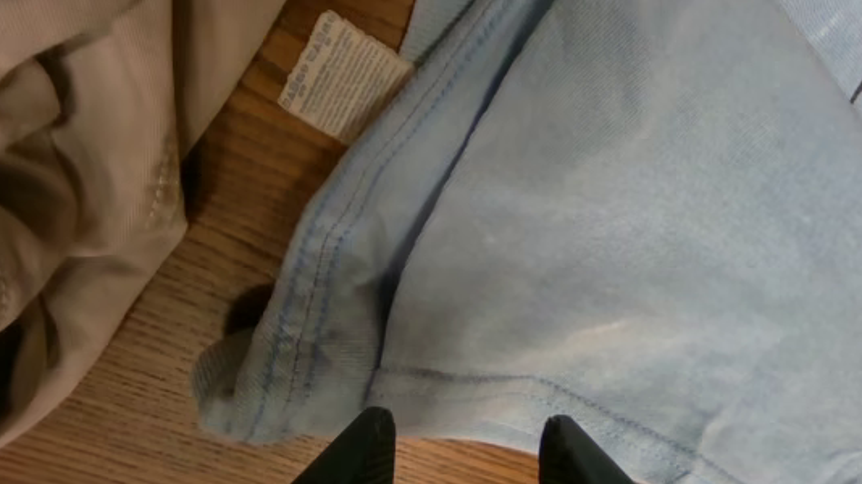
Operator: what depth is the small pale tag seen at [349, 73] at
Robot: 13.3 centimeters.
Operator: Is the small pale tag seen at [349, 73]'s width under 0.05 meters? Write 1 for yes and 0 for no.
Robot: 1
